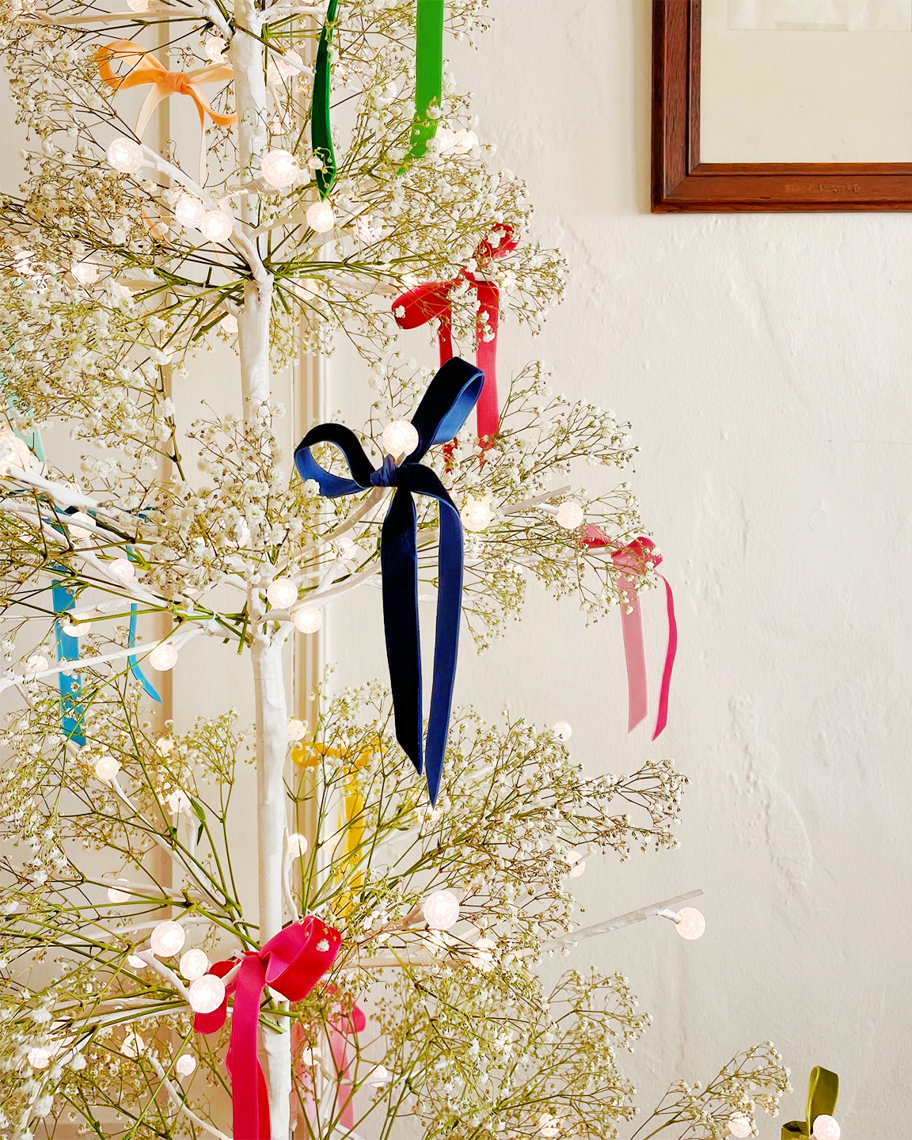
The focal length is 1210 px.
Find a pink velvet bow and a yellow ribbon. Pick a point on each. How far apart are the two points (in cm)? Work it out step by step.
Pink velvet bow: at (486, 319), depth ≈ 65.6 cm
Yellow ribbon: at (163, 85), depth ≈ 67.7 cm
Gap in the image plane ≈ 22.5 cm
Depth gap = 67.7 - 65.6 = 2.1 cm
Straight-line distance = √(gap in the image plane² + depth gap²) = √(22.5² + 2.1²) = 22.6 cm
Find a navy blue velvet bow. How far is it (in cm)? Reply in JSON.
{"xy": [404, 556], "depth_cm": 54.6}
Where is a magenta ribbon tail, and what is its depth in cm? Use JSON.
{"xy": [667, 661], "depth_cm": 78.3}
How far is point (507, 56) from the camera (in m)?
0.98
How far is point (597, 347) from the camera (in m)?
1.00
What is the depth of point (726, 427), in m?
1.01
